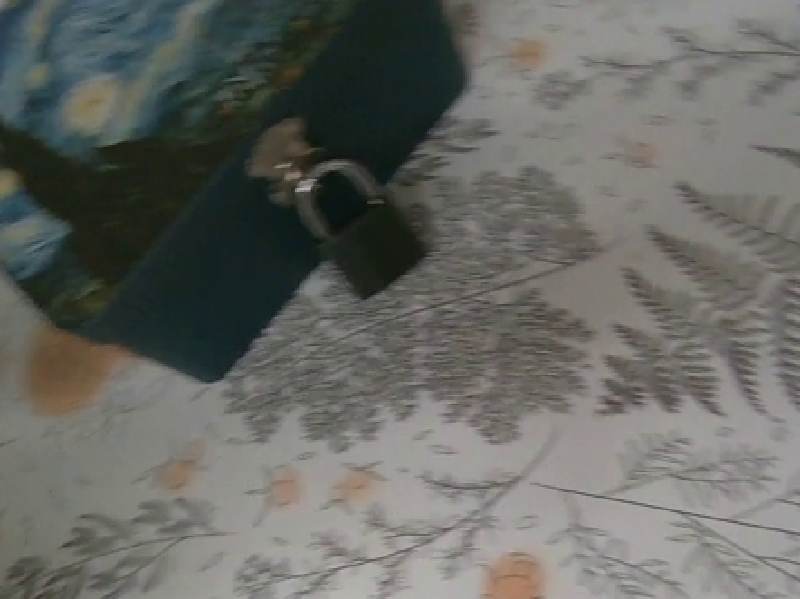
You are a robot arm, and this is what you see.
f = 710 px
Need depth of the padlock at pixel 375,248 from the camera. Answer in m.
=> 0.255 meters
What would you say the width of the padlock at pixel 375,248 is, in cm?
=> 3.0 centimeters
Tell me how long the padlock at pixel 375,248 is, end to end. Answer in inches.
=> 2.0 inches
